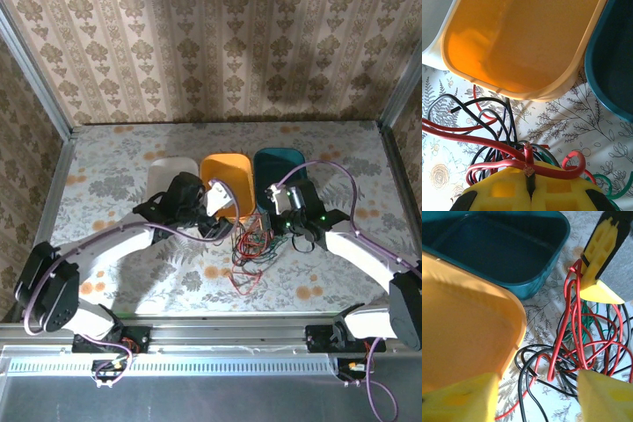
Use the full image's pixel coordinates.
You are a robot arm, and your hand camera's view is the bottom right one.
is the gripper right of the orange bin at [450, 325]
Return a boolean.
True

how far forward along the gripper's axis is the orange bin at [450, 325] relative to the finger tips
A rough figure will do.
6 inches

